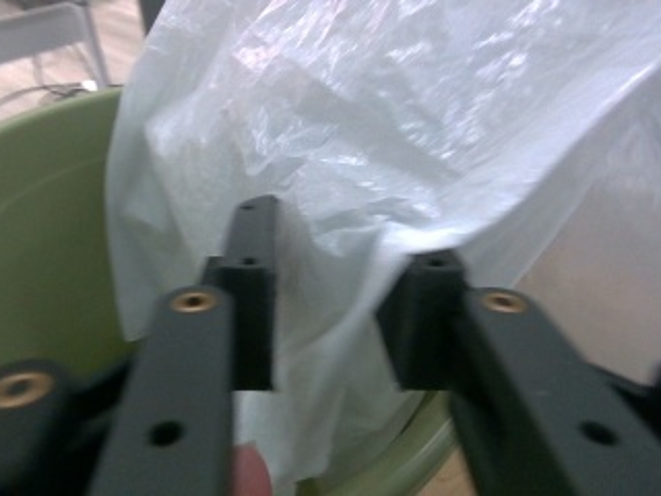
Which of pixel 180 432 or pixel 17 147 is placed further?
pixel 17 147

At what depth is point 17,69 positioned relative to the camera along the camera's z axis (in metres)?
2.048

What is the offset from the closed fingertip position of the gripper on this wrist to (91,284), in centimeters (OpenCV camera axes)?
(-13.0, 2.5, 13.3)

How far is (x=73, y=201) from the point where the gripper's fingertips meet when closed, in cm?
17.3

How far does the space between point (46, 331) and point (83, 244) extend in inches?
1.90

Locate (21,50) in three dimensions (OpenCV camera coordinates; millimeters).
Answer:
(-1150, -736, 1575)

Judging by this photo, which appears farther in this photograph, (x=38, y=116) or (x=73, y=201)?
(x=73, y=201)

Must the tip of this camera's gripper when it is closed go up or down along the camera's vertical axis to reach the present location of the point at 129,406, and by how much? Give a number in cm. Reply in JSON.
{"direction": "down", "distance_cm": 2.4}

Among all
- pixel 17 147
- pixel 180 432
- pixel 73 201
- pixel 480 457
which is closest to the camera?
pixel 180 432

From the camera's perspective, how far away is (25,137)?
192 mm

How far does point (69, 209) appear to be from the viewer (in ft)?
0.722

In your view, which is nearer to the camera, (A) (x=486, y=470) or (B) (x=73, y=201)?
(A) (x=486, y=470)

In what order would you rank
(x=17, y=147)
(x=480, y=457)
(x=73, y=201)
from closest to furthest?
(x=480, y=457)
(x=17, y=147)
(x=73, y=201)

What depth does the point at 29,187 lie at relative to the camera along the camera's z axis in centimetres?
19.9

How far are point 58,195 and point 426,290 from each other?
204 mm

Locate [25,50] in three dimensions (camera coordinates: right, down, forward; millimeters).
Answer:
(-1143, -741, 1587)

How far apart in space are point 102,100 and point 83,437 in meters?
0.199

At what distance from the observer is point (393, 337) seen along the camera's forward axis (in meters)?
0.092

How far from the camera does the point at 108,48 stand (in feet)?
7.616

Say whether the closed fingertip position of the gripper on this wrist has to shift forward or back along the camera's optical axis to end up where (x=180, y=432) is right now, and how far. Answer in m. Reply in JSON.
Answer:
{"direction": "back", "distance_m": 0.057}

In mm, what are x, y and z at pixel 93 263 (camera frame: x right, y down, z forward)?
(-131, 9, 239)

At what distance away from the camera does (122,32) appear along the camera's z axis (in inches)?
98.78

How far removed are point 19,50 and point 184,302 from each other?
2018mm

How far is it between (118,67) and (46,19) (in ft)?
1.870

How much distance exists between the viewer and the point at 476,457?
0.072 meters

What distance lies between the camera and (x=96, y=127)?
0.712 feet

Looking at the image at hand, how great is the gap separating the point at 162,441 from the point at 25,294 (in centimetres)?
20.0
